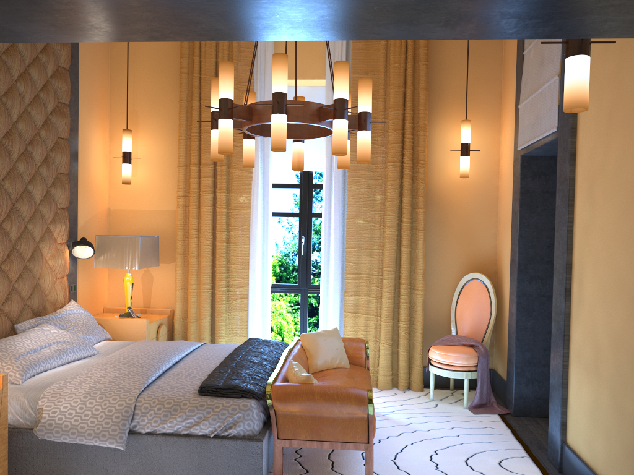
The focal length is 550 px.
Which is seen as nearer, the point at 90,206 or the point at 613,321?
the point at 613,321

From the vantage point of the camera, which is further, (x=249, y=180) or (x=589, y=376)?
(x=249, y=180)

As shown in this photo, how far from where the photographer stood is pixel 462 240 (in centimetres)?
534

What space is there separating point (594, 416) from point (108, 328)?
3.90 m

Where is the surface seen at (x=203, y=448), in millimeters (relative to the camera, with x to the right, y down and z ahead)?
(-634, 1115, 3062)

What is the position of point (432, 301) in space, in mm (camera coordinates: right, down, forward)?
(1132, 515, 5381)

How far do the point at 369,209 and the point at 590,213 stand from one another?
235 centimetres

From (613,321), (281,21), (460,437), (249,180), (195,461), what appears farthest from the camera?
(249,180)

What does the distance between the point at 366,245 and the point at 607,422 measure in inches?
109

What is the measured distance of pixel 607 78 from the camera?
3.01m

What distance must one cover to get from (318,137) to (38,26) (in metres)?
2.26

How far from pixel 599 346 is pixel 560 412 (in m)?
0.67

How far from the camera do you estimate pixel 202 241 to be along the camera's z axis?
532cm

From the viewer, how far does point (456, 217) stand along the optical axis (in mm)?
5341

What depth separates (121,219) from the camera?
5.61 m

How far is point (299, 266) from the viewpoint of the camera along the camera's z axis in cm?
573

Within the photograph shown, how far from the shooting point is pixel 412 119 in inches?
203

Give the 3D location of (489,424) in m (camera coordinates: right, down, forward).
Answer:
(1.36, 1.38, 4.32)

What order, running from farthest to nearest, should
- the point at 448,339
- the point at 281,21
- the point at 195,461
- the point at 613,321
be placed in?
the point at 448,339
the point at 195,461
the point at 613,321
the point at 281,21

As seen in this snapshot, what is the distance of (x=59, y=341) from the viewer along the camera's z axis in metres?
3.84

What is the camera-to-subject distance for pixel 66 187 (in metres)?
4.61

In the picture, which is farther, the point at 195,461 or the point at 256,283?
the point at 256,283

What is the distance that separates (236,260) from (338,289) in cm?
103
